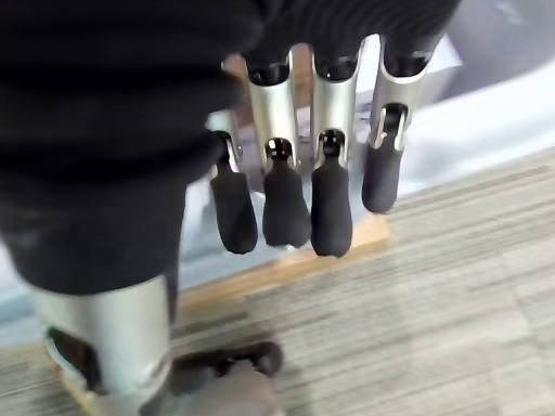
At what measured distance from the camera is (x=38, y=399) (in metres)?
0.547

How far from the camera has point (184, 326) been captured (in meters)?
0.598

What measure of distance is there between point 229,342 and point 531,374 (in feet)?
1.742

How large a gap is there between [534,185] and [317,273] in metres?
0.459

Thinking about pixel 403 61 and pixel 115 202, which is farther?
pixel 403 61

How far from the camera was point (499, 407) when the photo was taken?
57.8 centimetres

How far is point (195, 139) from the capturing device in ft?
0.219

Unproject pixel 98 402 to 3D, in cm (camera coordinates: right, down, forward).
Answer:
(-4.9, 5.3, 9.3)

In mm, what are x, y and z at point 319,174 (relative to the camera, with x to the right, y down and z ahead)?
(15, -12, 123)

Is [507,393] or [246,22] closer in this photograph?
[246,22]

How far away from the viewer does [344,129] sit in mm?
121

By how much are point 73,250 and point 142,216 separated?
1.5cm

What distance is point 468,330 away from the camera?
0.607 meters

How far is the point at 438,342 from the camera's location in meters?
0.602

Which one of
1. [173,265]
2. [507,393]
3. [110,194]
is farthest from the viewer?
[507,393]

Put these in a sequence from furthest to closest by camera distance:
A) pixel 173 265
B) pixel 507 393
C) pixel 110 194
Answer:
pixel 507 393, pixel 173 265, pixel 110 194

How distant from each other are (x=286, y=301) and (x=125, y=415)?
1.733 feet

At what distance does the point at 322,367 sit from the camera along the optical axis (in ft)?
1.931

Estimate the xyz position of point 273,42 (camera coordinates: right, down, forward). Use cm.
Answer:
(-0.1, -3.9, 8.2)

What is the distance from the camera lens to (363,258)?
0.633m

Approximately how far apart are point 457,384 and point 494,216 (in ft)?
1.029

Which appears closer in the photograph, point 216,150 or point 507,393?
point 216,150

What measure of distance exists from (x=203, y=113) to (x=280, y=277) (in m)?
0.574
